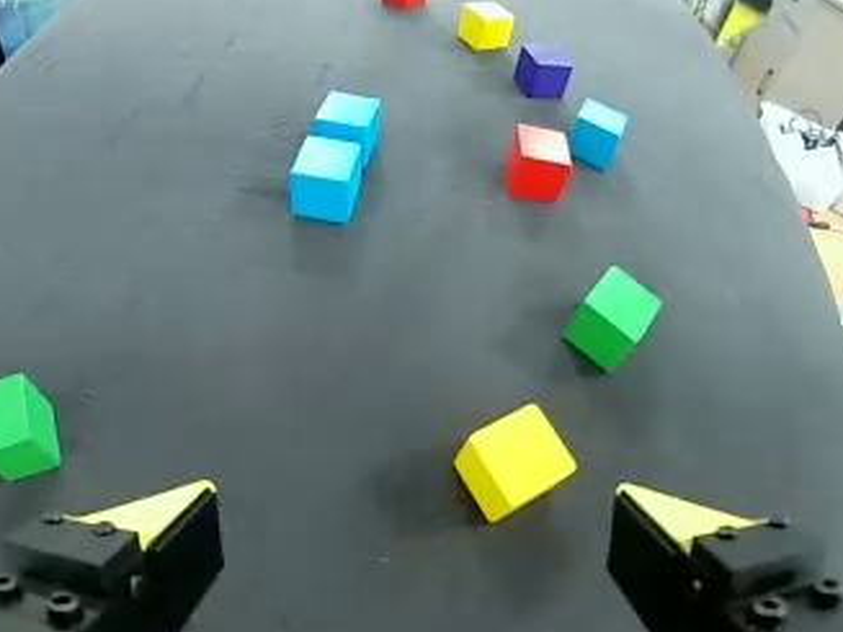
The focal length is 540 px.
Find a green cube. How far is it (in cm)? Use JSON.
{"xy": [9, 411], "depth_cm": 16.3}
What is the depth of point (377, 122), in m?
0.302
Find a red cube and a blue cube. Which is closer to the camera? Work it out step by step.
Red cube: pixel (540, 161), depth ~ 28.3 cm
Blue cube: pixel (323, 179), depth ~ 25.4 cm
Depths: 25.4 < 28.3
Closer to the camera: blue cube
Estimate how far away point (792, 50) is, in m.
1.445
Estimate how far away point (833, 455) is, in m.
0.226
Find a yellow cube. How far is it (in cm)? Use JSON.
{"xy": [511, 457], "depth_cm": 18.3}
